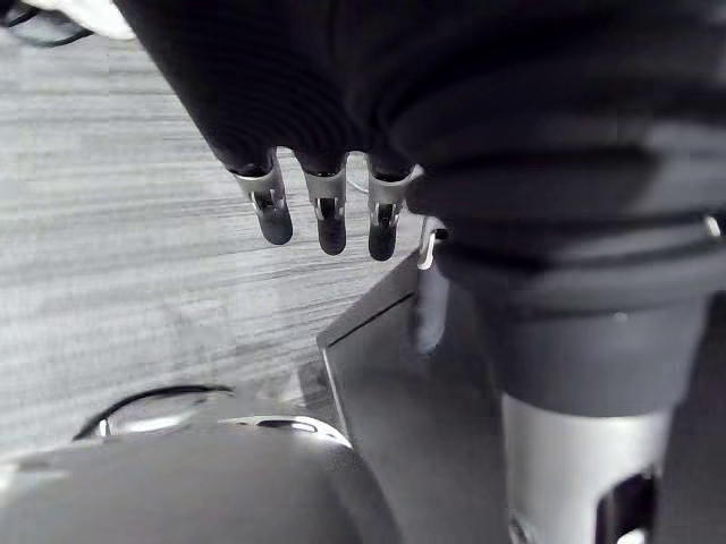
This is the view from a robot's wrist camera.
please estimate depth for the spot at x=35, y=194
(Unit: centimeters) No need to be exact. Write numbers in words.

Fifty centimetres

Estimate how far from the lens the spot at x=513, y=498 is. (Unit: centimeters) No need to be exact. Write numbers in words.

Eight centimetres

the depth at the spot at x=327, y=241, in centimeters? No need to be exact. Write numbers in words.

Eighteen centimetres

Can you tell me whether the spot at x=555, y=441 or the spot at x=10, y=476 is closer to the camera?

The spot at x=555, y=441

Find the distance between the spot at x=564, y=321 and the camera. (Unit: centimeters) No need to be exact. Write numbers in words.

Six centimetres

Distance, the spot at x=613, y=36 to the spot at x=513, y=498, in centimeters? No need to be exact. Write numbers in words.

Nine centimetres

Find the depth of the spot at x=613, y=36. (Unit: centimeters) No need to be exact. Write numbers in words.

Four centimetres

